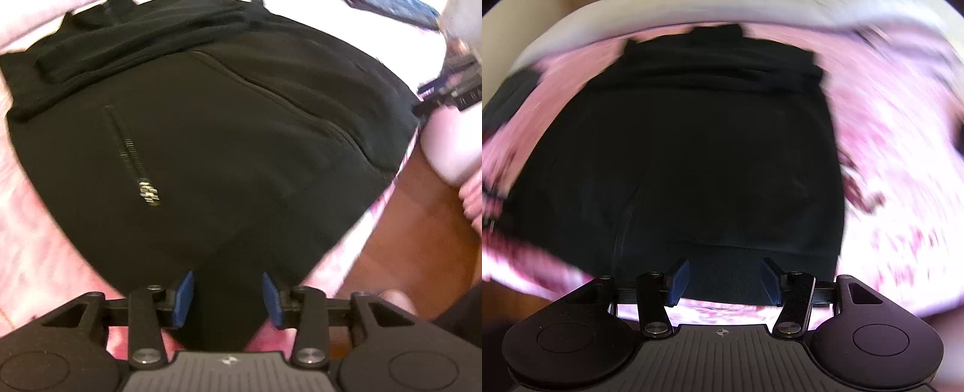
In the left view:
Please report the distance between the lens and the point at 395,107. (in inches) Roughly 12.6 in.
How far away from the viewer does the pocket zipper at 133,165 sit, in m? Depth: 0.230 m.
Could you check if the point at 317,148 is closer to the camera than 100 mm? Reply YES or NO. NO
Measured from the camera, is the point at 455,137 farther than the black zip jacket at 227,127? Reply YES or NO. YES
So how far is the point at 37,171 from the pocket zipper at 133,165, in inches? It comes to 4.2 in.
